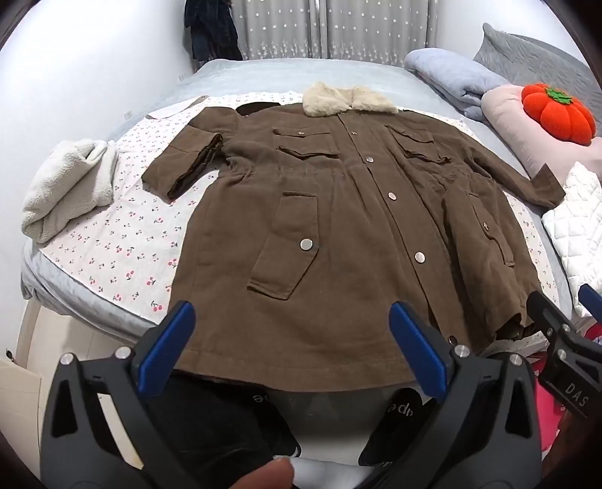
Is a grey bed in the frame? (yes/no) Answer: yes
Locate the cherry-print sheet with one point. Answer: (x=124, y=241)
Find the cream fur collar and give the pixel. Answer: (x=348, y=100)
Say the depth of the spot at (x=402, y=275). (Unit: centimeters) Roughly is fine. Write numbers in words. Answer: twenty-four centimetres
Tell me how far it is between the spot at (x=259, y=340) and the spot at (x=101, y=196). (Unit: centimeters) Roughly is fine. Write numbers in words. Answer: forty-three centimetres
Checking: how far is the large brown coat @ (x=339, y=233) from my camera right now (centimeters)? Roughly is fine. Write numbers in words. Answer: twenty-seven centimetres
